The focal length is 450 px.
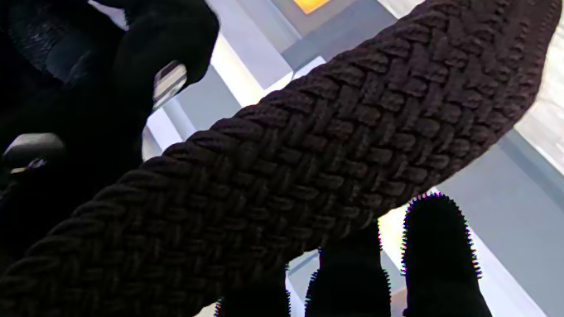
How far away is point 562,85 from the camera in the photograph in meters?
0.270

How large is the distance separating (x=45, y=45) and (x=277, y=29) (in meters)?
0.409

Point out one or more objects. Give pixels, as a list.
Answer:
- strap [319, 145]

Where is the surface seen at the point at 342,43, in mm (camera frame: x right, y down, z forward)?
(63, -123, 481)

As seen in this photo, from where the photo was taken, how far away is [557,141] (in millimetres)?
350

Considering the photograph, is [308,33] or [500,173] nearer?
[500,173]

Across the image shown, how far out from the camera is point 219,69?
50.1 centimetres

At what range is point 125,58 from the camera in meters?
0.091

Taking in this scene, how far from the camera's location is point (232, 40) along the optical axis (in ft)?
1.668

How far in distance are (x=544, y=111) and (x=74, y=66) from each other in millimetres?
315

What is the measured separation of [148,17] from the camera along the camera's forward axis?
0.095 metres

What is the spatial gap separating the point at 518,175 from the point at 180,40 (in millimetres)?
391

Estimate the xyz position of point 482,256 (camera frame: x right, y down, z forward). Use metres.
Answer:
(0.164, 0.080, 0.399)

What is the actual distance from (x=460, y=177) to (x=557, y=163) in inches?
2.88

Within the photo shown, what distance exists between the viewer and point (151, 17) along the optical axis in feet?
0.310

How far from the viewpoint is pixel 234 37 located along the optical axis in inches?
20.02

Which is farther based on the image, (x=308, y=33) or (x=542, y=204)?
(x=308, y=33)
